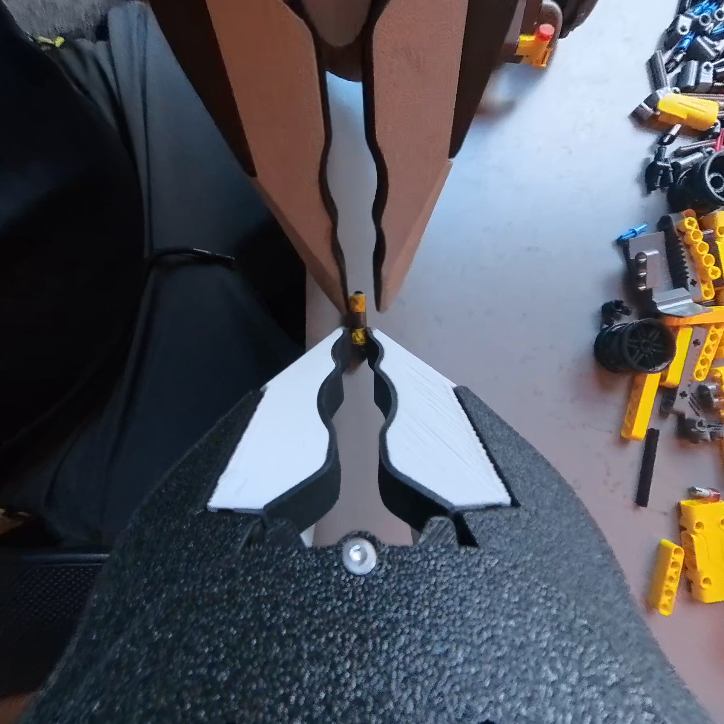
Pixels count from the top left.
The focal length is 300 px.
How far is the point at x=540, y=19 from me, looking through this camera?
158 millimeters
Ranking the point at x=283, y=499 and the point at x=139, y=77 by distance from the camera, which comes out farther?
the point at x=139, y=77
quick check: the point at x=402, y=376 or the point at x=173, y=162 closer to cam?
the point at x=402, y=376
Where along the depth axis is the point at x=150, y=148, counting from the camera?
255 millimeters
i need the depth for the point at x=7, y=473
237 millimeters
